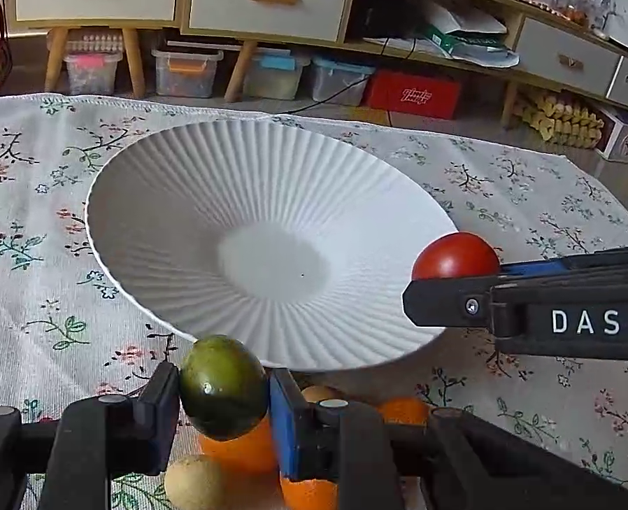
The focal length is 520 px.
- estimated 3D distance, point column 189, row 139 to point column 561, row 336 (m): 0.26
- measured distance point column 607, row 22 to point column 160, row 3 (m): 1.45
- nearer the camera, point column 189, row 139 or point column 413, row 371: point column 413, row 371
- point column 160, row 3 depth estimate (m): 1.00
